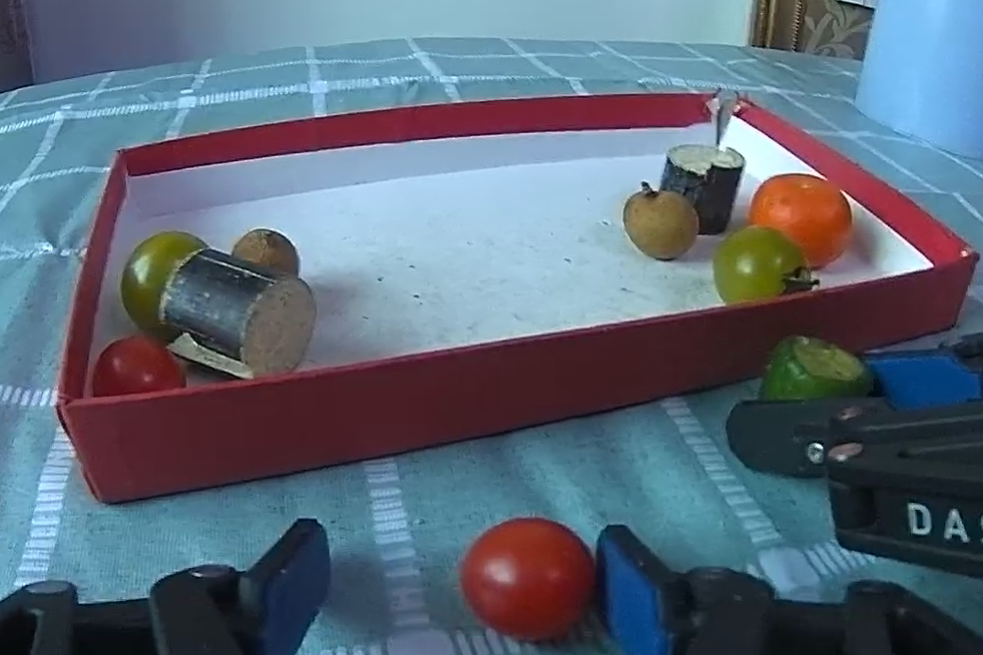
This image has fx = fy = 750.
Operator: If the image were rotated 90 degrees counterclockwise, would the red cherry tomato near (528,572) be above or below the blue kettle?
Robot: Below.
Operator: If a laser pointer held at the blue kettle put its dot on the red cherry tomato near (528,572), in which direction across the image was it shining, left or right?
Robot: Left.
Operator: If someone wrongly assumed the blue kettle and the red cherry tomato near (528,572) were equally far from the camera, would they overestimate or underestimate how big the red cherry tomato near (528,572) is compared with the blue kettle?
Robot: Overestimate.
